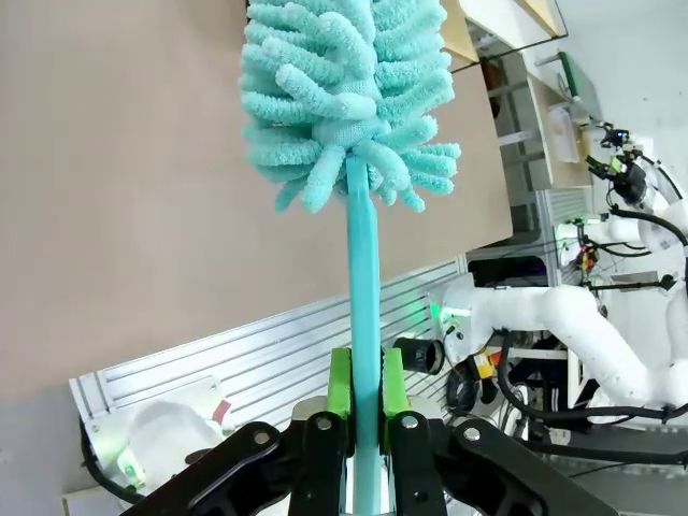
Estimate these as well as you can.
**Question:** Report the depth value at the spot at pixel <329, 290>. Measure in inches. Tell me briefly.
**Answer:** Roughly 23.8 inches from the viewpoint.

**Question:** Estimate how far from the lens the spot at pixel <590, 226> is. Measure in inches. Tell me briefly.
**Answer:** I'd estimate 72.0 inches.

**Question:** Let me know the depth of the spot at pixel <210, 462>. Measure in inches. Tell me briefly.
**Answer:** About 3.3 inches.

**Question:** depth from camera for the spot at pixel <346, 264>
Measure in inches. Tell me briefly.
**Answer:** Somewhere near 24.8 inches.

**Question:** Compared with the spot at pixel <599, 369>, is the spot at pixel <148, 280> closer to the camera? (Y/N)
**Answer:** Y

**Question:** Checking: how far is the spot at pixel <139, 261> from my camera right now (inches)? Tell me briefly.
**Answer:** Roughly 16.2 inches.

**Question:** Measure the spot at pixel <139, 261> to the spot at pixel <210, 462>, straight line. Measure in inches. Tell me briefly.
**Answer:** 15.4 inches

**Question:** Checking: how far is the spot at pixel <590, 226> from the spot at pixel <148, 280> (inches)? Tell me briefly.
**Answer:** About 83.5 inches, straight-line.

